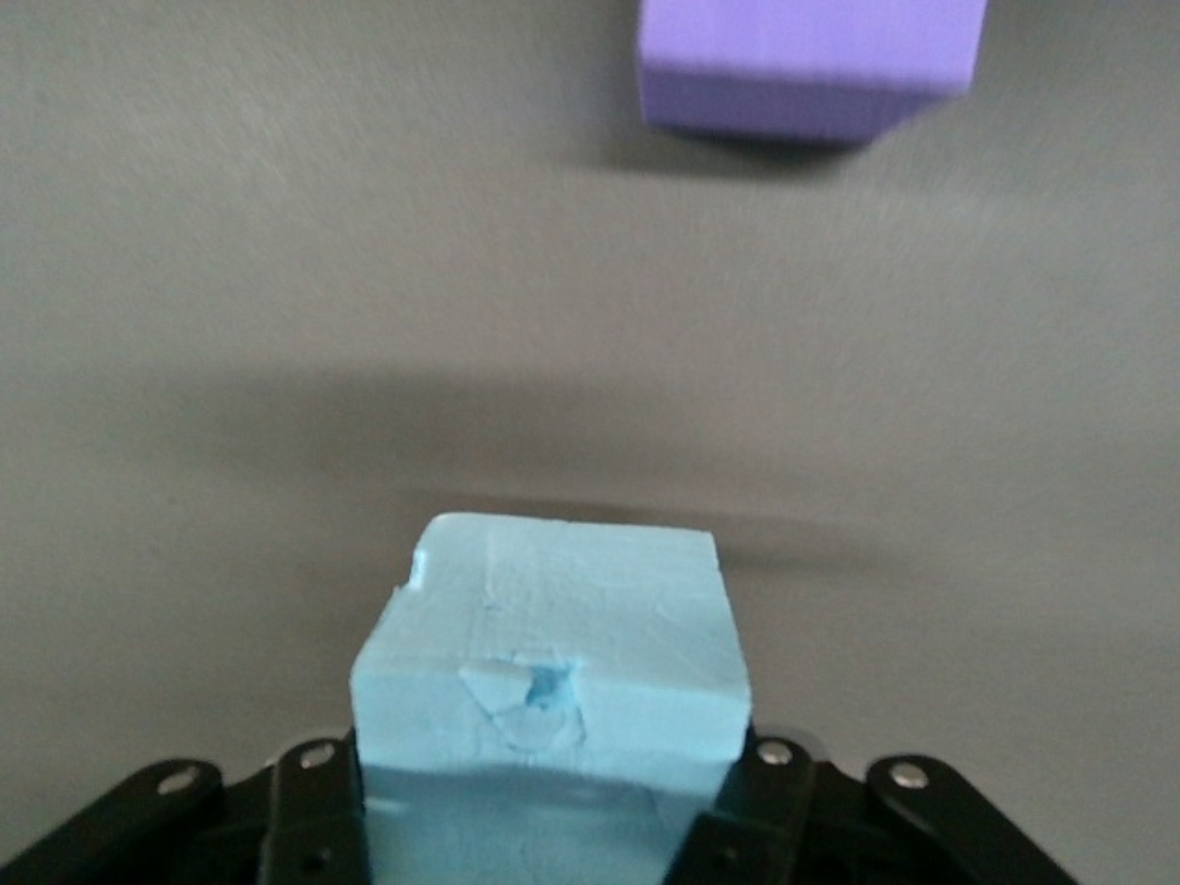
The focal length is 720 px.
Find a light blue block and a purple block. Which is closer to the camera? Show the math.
Light blue block: at (550, 683), depth ≈ 10.3 cm
Purple block: at (788, 69), depth ≈ 13.7 cm
Depths: 10.3 < 13.7
Answer: light blue block
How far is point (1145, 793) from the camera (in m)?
0.218
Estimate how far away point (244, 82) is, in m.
0.194
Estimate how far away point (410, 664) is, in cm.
10.4
